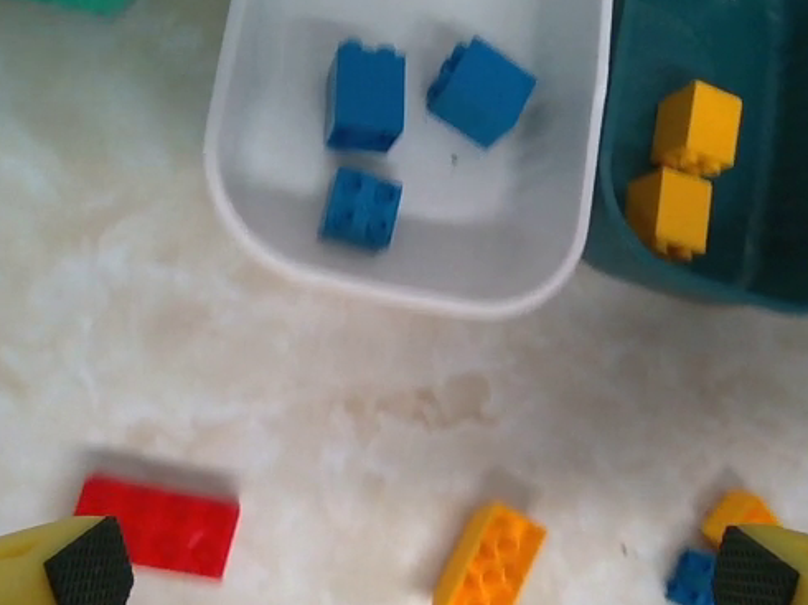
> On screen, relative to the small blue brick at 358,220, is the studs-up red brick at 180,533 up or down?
down
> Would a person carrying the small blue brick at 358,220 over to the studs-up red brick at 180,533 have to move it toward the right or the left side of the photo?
left
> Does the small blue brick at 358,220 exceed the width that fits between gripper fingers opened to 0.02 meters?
yes
